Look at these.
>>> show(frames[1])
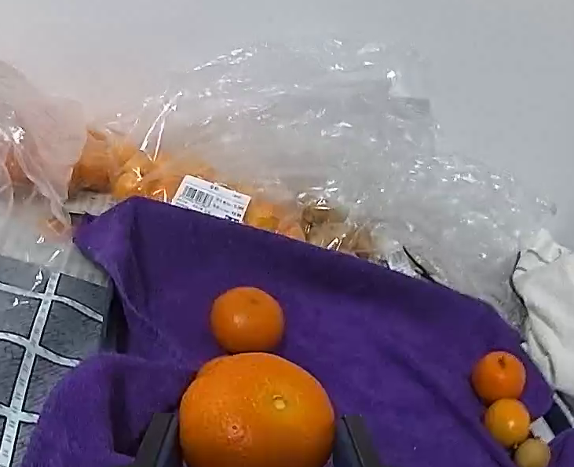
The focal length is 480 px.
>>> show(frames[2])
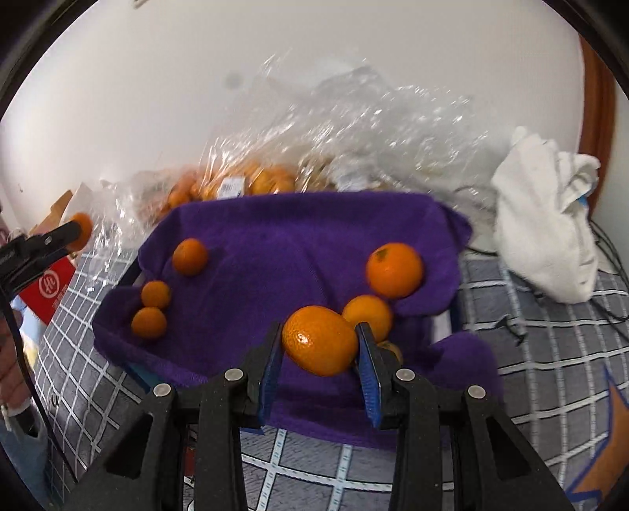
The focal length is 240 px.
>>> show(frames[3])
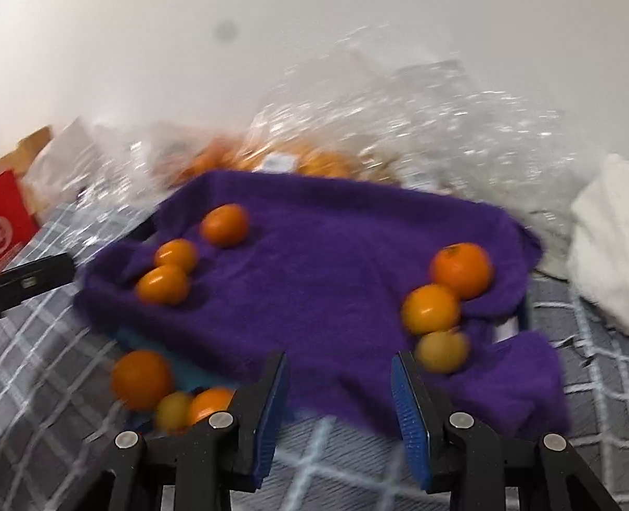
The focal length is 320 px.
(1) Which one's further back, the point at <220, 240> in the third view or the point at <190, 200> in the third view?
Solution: The point at <190, 200> in the third view
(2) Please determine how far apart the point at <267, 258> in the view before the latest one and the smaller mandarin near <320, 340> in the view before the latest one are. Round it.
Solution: About 0.15 m
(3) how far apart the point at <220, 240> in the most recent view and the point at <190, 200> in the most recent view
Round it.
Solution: About 0.09 m
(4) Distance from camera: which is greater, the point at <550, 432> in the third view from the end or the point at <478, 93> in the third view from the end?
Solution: The point at <478, 93> in the third view from the end
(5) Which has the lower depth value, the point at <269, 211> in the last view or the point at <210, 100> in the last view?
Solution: The point at <269, 211> in the last view
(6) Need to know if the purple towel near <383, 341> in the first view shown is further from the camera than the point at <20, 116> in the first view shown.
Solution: Yes
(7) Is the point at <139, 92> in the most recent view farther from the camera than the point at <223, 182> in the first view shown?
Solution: Yes
